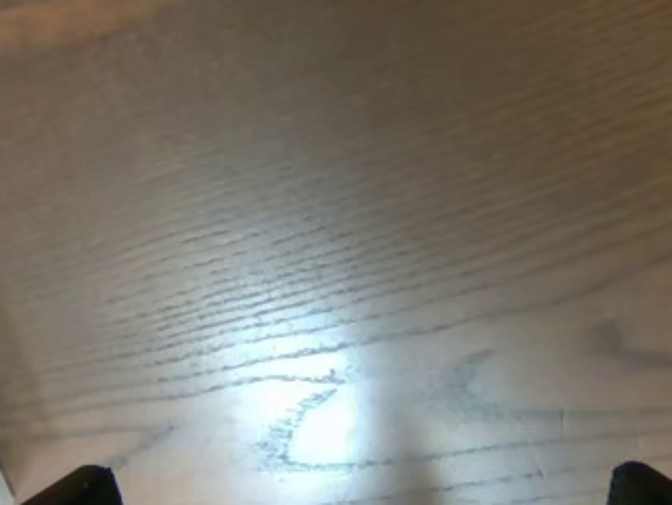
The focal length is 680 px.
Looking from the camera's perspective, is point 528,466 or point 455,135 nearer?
point 455,135

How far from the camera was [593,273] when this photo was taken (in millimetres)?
299

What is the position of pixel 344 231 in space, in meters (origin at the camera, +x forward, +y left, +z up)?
(0.298, -0.004, 0.009)

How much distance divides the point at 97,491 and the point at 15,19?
245 mm

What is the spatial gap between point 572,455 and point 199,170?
0.226 m

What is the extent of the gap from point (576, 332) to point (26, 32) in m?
0.269

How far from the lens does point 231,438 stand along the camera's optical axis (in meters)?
0.338

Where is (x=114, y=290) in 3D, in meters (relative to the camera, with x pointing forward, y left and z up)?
(0.313, 0.101, -0.017)

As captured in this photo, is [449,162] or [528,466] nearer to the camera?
[449,162]

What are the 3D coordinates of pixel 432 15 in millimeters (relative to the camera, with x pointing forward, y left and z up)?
(267, -38, 92)

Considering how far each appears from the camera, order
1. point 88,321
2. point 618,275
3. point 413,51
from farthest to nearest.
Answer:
point 88,321, point 618,275, point 413,51

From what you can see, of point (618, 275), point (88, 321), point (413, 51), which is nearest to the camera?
point (413, 51)

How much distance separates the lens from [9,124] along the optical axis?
0.290m

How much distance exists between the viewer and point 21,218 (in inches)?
11.97

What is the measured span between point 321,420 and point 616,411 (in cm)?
14.3

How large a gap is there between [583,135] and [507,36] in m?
0.051

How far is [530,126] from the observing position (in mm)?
279

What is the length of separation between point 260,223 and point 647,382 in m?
0.196

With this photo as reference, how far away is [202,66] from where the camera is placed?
10.93 inches

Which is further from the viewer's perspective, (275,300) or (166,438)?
(166,438)

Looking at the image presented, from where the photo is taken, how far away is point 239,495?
1.148ft

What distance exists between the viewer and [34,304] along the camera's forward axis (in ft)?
1.043

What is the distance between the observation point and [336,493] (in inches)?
13.64
